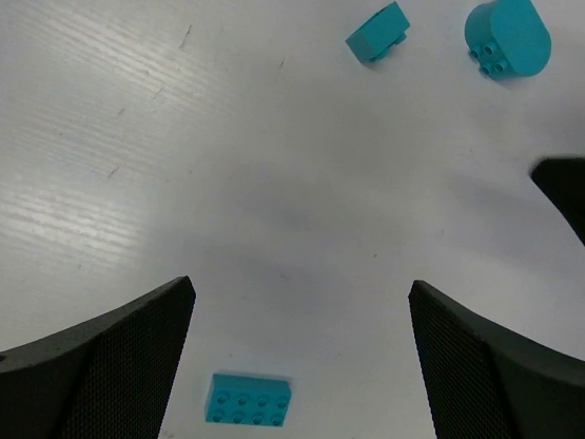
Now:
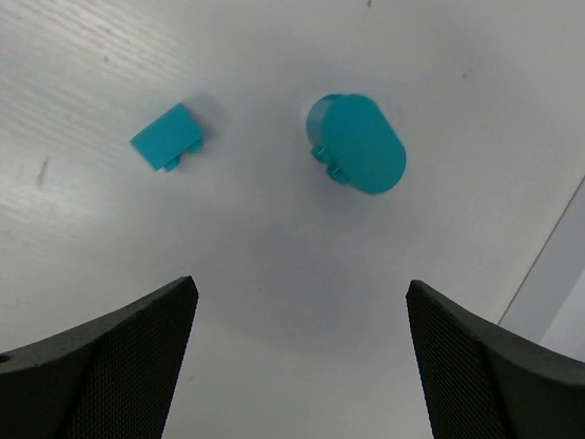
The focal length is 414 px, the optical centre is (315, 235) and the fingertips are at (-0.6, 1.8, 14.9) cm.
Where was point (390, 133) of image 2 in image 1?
[539, 21]
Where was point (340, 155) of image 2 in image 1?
[504, 43]
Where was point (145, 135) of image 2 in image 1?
[361, 33]
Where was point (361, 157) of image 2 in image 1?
[519, 45]
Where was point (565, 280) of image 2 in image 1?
out of view
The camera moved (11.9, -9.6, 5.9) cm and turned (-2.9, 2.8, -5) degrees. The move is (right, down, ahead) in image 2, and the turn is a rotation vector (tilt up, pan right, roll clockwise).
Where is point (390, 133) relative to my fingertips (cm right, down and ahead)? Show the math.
In image 1: (539, 21)
Lens distortion: small
Corrected for the turn = (539, 21) rotated by (2.9, -2.8, 5) degrees = (537, 20)
Disparity in x = 537 - 390 = 147 px
Pixels from centre = 537 - 315 = 222 px
Depth = (focal length × move right - pixels from centre × move ahead) / disparity = (414 × 11.9 - 222 × 5.9) / 147 = (4926.6 - 1309.8) / 147 = 3616.8 / 147 = 24.6 cm
Right of the camera = (x - centre x) × depth / focal length = (390 - 315) × 24.6 / 414 = 4.5 cm
Down from the camera = (y - centre y) × depth / focal length = (133 - 235) × 24.6 / 414 = -6.1 cm
Offset = (right, down, depth) - fingertips = (4.5, -6.1, 24.6) - (-0.6, 1.8, 14.9) = (5.1, -7.9, 9.7) cm
Would closing now pinch that exact spot? no
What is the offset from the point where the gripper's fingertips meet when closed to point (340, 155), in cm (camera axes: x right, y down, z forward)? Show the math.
In image 1: (504, 43)
Lens distortion: small
Corrected for the turn = (504, 43) rotated by (2.9, -2.8, 5) degrees = (501, 38)
Disparity in x = 501 - 340 = 161 px
Pixels from centre = 501 - 315 = 186 px
Depth = (focal length × move right - pixels from centre × move ahead) / disparity = (414 × 11.9 - 186 × 5.9) / 161 = (4926.6 - 1097.4) / 161 = 3829.2 / 161 = 23.8 cm
Right of the camera = (x - centre x) × depth / focal length = (340 - 315) × 23.8 / 414 = 1.4 cm
Down from the camera = (y - centre y) × depth / focal length = (155 - 235) × 23.8 / 414 = -4.6 cm
Offset = (right, down, depth) - fingertips = (1.4, -4.6, 23.8) - (-0.6, 1.8, 14.9) = (2.0, -6.4, 8.9) cm
Would closing now pinch that exact spot? no
